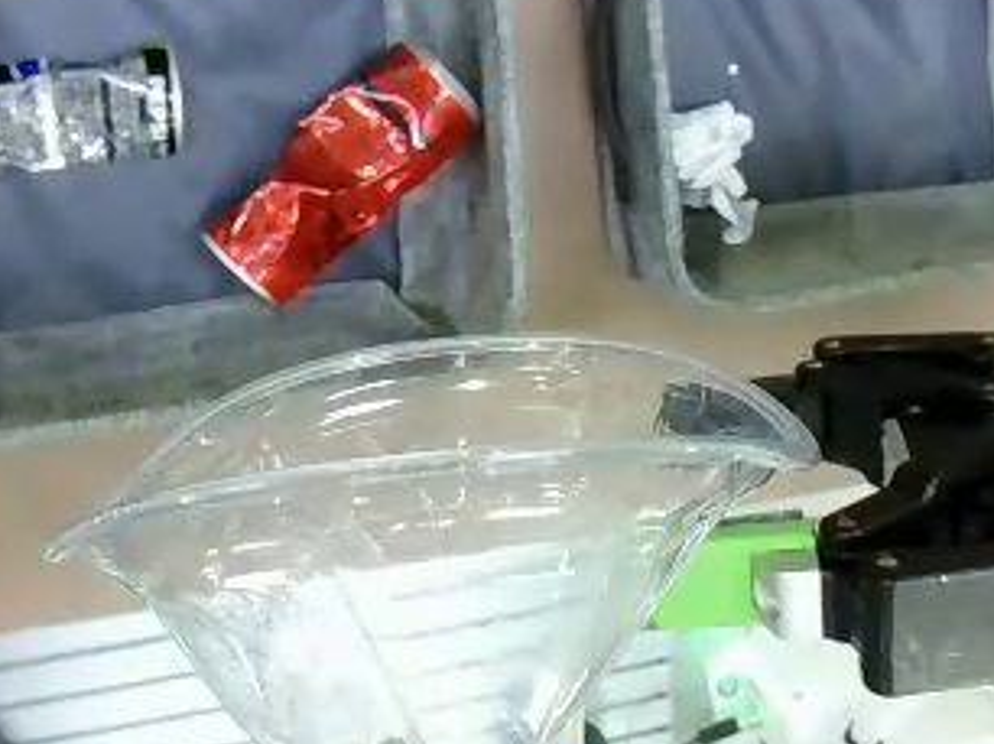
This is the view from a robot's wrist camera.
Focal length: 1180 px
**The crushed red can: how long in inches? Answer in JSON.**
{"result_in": 4.9}

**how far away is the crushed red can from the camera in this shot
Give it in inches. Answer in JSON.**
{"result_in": 19.0}

